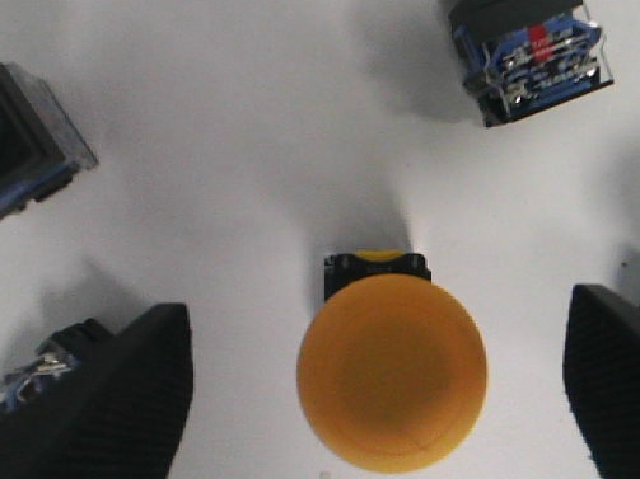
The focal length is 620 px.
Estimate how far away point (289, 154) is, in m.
0.207
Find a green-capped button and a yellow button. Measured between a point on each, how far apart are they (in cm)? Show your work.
Green-capped button: pixel (518, 17), depth ≈ 18.5 cm
Yellow button: pixel (391, 375), depth ≈ 12.8 cm
Offset in the image plane ≈ 9.5 cm
Depth offset = 18.5 − 12.8 = 5.7 cm
Total distance = √(offset in the image plane² + depth offset²) = √(9.5² + 5.7²) = 11.1 cm
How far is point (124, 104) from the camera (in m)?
0.203
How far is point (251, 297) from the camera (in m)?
0.203
